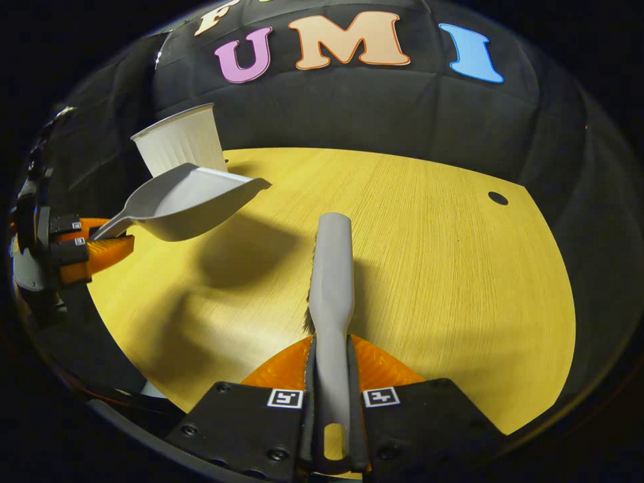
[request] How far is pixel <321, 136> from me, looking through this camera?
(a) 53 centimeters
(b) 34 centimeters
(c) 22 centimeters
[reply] a
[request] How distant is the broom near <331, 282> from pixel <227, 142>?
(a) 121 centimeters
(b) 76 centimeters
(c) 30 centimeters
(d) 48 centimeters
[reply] b
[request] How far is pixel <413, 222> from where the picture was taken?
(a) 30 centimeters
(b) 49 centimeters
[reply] a
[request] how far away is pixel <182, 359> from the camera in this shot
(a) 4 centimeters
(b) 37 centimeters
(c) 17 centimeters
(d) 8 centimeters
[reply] c
